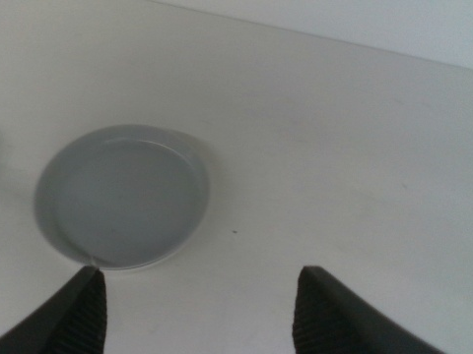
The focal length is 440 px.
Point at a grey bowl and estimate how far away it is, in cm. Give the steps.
Pixel: (122, 190)
Edge pixels: (35, 197), (207, 197)
Span in the image = 207 − 35 = 172 px
Actual span ≈ 18.1 cm
Depth = focal length × actual span / span in the image = 440 × 18.1 / 172 = 46.3 cm
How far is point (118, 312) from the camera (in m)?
0.406
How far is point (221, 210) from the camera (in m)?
0.463
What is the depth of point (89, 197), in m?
0.482
